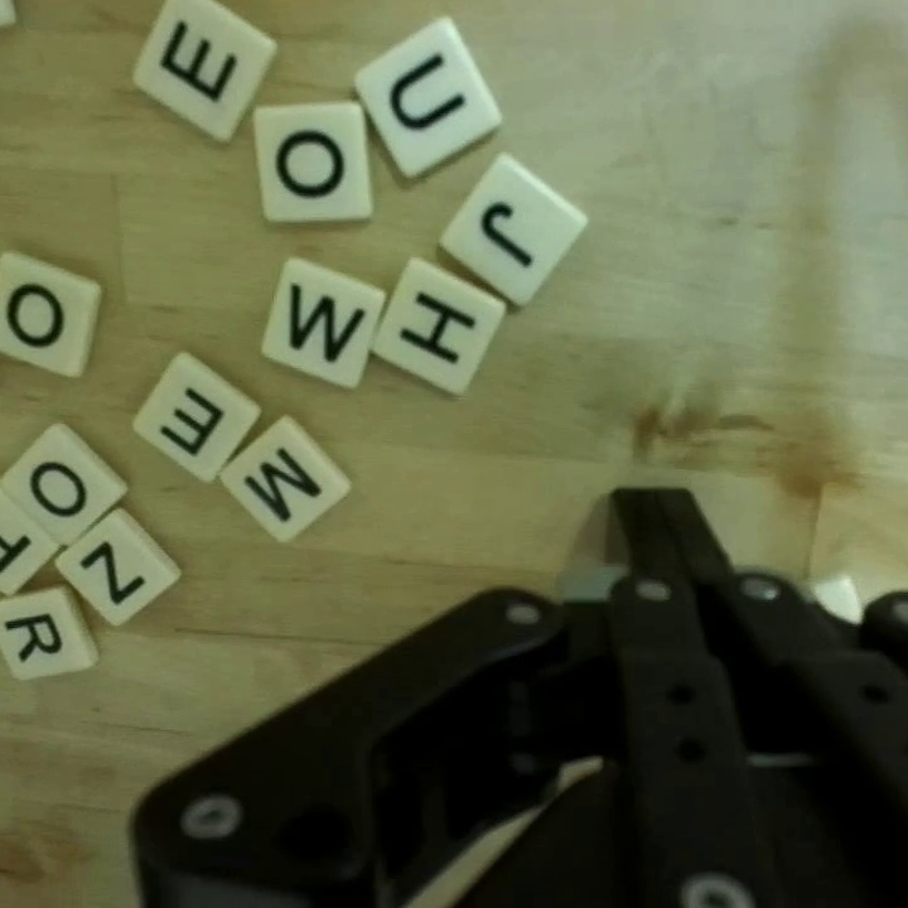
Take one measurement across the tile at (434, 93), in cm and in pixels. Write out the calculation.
Physical size ≈ 1.9 cm
Edges: (376, 127), (477, 69)
Size in the image = sqrt((477 - 376)^2 + (127 - 69)^2) = 116 px
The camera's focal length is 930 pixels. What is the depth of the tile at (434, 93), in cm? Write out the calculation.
Distance from the camera = focal length * physical size / size in the image = 930 * 1.9 / 116 = 15.2 cm
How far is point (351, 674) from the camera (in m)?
0.108
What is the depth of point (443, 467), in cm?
17.5
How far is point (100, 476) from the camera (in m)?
0.180
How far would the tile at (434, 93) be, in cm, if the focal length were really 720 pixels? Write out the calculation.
Distance from the camera = focal length * physical size / size in the image = 720 * 1.9 / 116 = 11.8 cm
